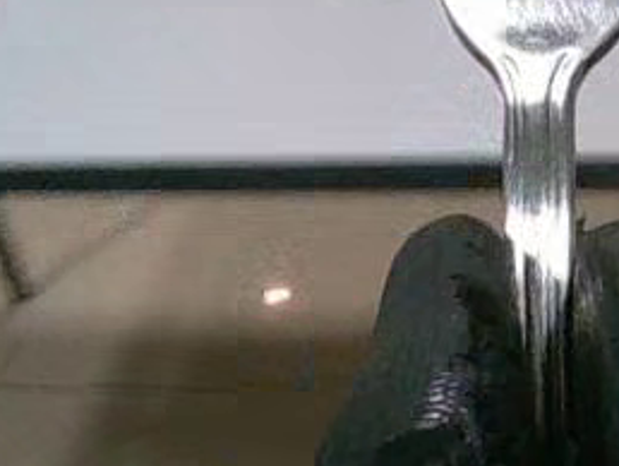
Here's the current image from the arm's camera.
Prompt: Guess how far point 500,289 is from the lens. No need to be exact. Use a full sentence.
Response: From where the picture was taken, point 500,289 is about 8 centimetres away.

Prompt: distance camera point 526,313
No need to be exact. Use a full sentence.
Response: The estimated depth of point 526,313 from the camera is 9 centimetres.

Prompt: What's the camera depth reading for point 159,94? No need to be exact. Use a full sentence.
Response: Point 159,94 has a depth from the camera of 35 centimetres.

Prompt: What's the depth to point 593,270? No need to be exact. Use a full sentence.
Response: The distance from the camera to point 593,270 comes out to 8 centimetres.

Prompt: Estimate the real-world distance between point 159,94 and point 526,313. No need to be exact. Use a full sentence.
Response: Between point 159,94 and point 526,313, the distance is 27 centimetres.

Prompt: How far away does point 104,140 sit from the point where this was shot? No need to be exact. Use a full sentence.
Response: By my estimate, point 104,140 is 33 centimetres from the camera.

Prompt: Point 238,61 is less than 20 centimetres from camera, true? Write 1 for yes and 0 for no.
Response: 0

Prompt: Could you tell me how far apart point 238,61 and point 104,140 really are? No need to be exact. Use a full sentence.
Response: The straight-line distance between point 238,61 and point 104,140 is 6 centimetres.

